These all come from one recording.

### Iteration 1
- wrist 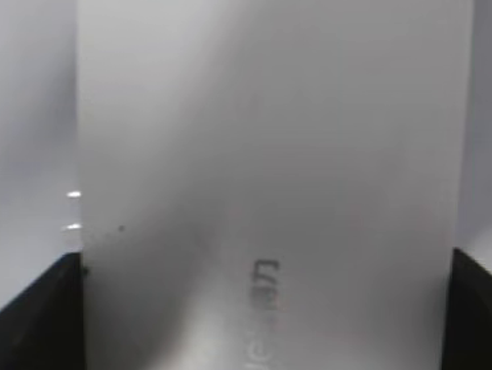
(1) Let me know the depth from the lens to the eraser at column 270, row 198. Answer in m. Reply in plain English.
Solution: Depth: 0.105 m.
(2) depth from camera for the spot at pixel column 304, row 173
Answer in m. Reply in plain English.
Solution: The depth is 0.104 m.

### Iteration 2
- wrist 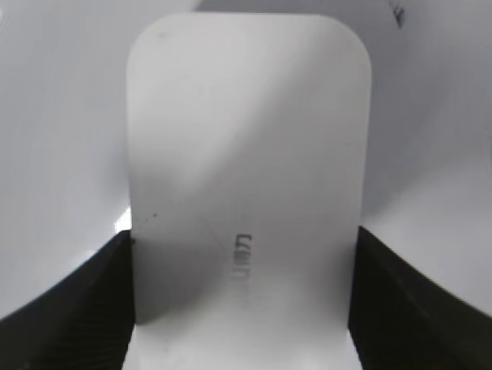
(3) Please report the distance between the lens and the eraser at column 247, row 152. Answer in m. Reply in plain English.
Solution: Estimated at 0.098 m.
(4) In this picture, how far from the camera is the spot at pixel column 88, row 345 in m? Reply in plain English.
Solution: Somewhere near 0.079 m.
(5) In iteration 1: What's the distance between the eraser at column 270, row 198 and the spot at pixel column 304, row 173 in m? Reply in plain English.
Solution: ~0.007 m

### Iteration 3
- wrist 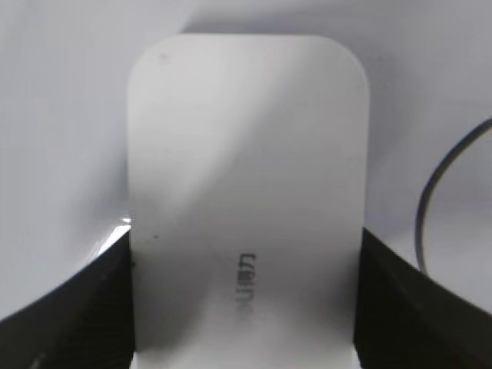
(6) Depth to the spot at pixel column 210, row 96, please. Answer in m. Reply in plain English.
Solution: 0.096 m.
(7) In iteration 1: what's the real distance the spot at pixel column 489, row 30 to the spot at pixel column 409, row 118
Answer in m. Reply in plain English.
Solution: About 0.055 m, straight-line.

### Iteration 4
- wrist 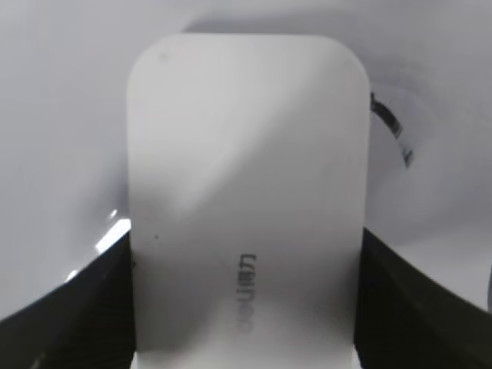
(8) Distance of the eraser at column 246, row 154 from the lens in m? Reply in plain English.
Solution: 0.096 m, roughly.
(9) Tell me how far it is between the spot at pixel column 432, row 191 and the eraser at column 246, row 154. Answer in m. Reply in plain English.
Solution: Looks like 0.084 m.
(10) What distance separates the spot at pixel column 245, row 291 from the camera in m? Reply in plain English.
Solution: The camera is 0.099 m from the spot at pixel column 245, row 291.
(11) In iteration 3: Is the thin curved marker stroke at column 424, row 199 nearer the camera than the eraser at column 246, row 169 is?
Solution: No
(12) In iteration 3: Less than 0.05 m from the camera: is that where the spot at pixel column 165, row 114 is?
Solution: No
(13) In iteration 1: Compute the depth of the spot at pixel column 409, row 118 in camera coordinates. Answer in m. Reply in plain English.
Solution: Roughly 0.101 m from the viewpoint.
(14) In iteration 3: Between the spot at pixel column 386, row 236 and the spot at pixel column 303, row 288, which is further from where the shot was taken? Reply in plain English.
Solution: It would be the spot at pixel column 386, row 236.
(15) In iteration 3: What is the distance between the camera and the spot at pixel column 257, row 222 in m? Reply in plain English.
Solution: Roughly 0.100 m.
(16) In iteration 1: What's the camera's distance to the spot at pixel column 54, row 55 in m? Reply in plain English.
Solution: That's 0.143 m.
